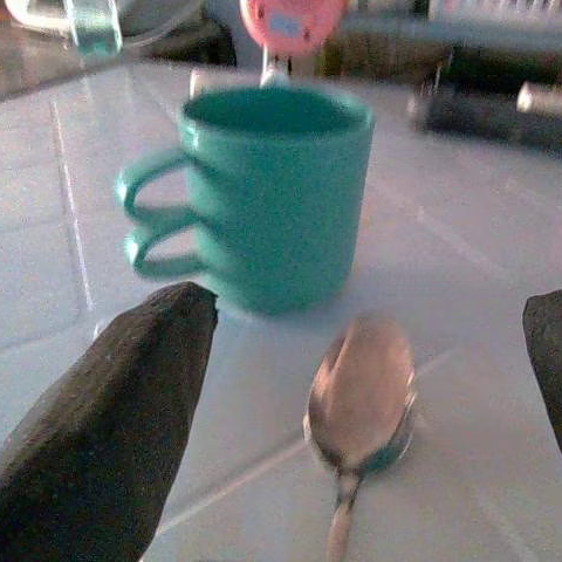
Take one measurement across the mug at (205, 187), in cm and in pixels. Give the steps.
Actual size ≈ 9.6 cm
Opposite edges: (119, 174), (360, 211)
Size in the image = √((360 − 119)² + (211 − 174)²) = 244 px
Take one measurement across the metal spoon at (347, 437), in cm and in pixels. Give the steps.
Actual size ≈ 3.8 cm
Opposite edges: (306, 433), (407, 443)
Size in the image = √((407 − 306)² + (443 − 433)²) = 101 px
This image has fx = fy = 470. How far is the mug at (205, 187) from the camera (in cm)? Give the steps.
Depth = focal length × actual size ÷ size in the image = 470 × 9.6 ÷ 244 = 18.5 cm
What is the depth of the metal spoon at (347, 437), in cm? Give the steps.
Depth = focal length × actual size ÷ size in the image = 470 × 3.8 ÷ 101 = 17.7 cm
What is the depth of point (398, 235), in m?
0.30
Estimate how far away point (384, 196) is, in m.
0.35
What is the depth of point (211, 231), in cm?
19.5
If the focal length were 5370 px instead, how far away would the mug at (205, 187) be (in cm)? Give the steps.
Depth = focal length × actual size ÷ size in the image = 5370 × 9.6 ÷ 244 = 211.3 cm
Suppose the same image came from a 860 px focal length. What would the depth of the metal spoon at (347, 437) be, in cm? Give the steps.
Depth = focal length × actual size ÷ size in the image = 860 × 3.8 ÷ 101 = 32.4 cm
